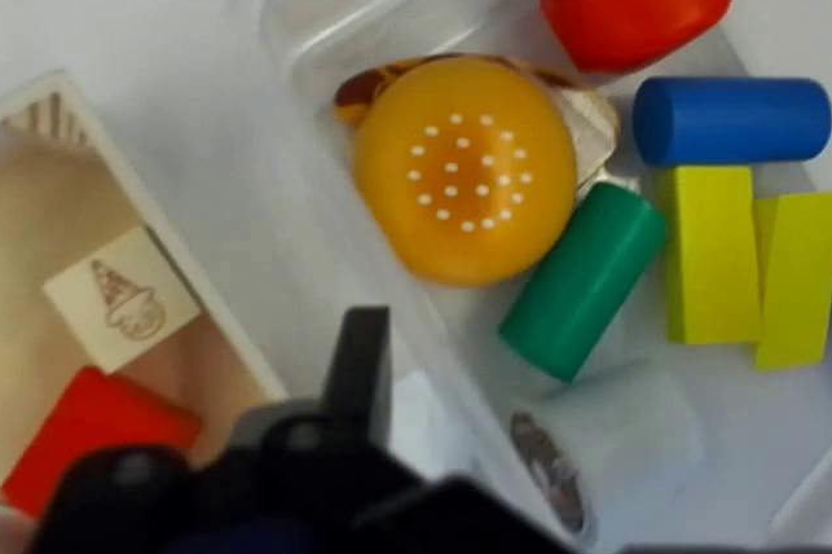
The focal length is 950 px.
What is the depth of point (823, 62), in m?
0.348
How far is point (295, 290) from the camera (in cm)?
30.3
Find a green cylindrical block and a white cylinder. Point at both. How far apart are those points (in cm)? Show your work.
Green cylindrical block: pixel (581, 284), depth ≈ 29.8 cm
White cylinder: pixel (610, 439), depth ≈ 30.2 cm
Difference across the image ≈ 5.1 cm
Depth difference = 30.2 - 29.8 = 0.4 cm
Straight-line distance = √(difference across the image² + depth difference²) = √(5.1² + 0.4²) = 5.1 cm
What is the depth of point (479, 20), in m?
0.322
